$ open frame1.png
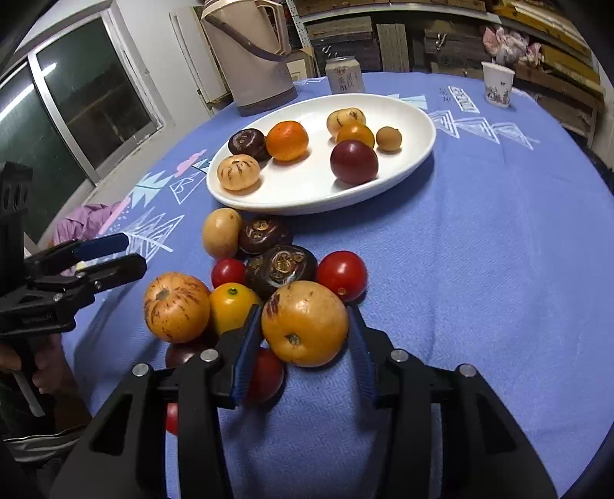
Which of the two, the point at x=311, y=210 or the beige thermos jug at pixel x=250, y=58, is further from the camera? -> The beige thermos jug at pixel x=250, y=58
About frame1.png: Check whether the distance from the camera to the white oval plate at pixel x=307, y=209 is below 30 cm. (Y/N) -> Y
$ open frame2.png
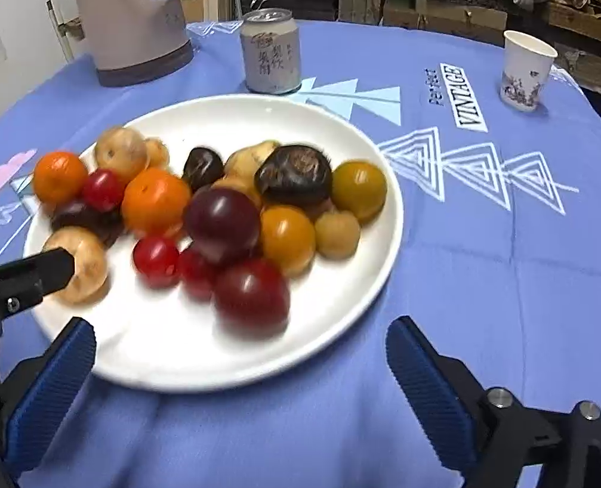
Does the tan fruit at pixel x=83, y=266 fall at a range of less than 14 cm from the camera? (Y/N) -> N
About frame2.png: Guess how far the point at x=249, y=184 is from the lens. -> About 22.5 cm
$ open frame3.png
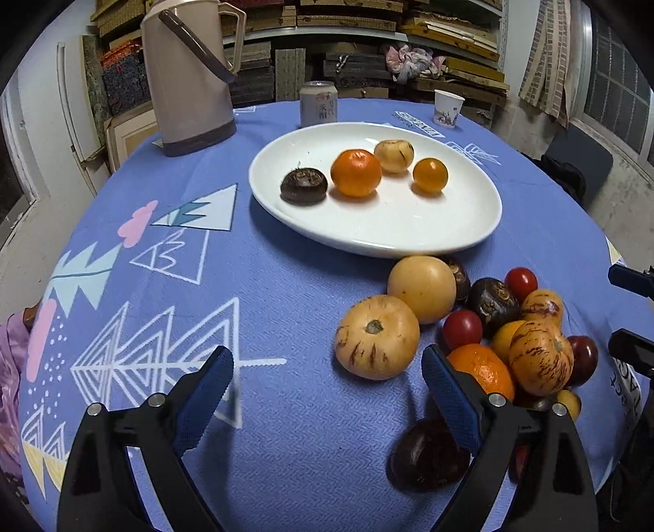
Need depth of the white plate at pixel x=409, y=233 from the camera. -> About 20.3 cm
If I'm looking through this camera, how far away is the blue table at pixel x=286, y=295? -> About 17.1 cm
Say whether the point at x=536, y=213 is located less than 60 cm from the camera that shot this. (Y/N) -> Y
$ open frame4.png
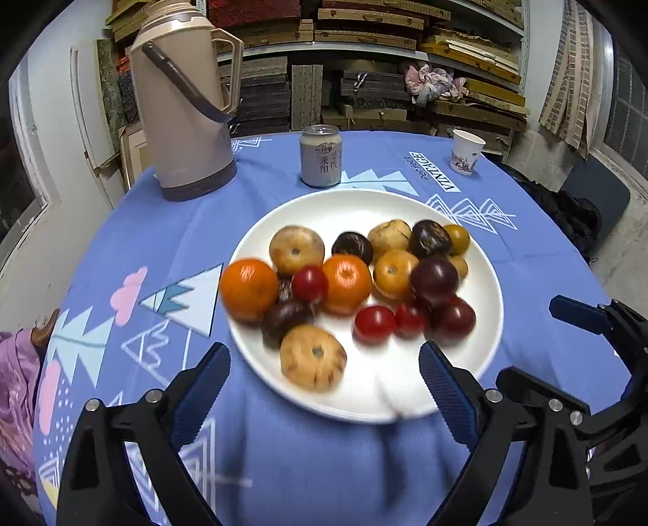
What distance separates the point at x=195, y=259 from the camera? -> About 27.3 cm
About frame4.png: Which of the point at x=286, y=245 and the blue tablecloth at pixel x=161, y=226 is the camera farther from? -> The blue tablecloth at pixel x=161, y=226
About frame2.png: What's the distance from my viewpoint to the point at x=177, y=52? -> About 45.1 cm
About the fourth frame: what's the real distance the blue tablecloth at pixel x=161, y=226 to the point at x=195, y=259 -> About 12.3 cm
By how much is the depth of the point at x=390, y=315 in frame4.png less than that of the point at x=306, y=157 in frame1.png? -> 6.6 cm
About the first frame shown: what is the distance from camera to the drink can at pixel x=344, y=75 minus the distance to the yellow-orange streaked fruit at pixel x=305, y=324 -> About 22.6 cm
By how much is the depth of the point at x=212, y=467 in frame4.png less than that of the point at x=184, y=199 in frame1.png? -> 16.5 cm
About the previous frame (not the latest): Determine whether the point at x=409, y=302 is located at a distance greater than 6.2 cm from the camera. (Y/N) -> Y
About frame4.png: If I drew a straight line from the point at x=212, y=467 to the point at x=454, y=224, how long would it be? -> About 31.5 cm
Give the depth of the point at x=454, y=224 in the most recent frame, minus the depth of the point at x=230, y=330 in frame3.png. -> 8.5 cm
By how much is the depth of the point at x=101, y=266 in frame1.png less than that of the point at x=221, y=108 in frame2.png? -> 19.9 cm
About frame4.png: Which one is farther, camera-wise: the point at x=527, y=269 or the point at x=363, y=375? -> The point at x=527, y=269
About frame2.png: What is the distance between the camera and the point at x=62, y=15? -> About 107.6 cm
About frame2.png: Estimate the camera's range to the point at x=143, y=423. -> About 16.4 cm
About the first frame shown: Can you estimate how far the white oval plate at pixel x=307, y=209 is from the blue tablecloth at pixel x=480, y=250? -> About 13.0 cm
